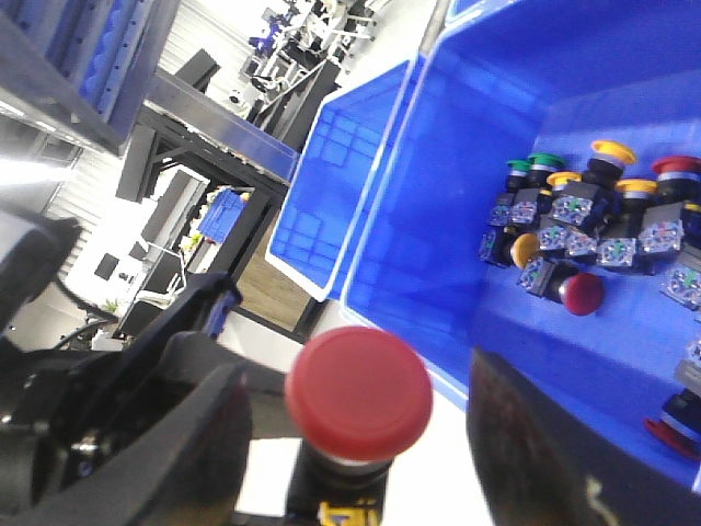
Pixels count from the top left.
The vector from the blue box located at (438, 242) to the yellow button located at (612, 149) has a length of 210 mm.
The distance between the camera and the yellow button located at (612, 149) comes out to 451 mm.
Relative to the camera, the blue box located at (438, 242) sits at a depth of 606 mm.
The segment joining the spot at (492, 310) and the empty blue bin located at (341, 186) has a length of 534 mm.
